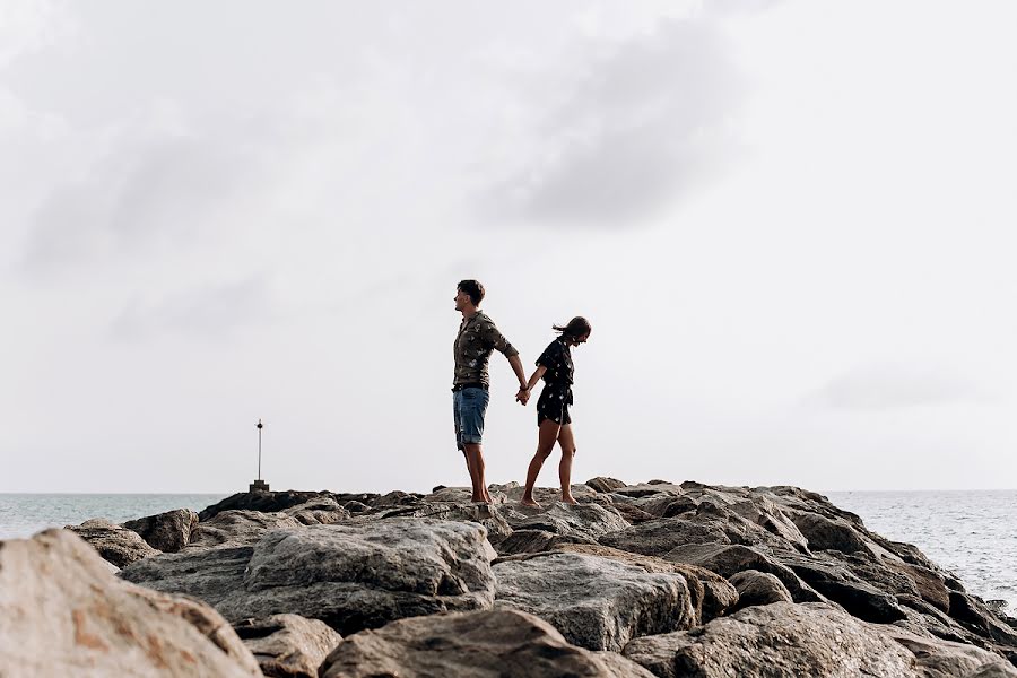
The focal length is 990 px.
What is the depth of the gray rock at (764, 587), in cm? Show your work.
Edge pixels: (736, 605), (793, 599)
True size ≈ 28.6 cm
Size in the image = √((793 - 736)² + (605 - 599)²) = 57 px
Depth = focal length · true size / size in the image = 990 · 28.6 / 57 = 496.7 cm
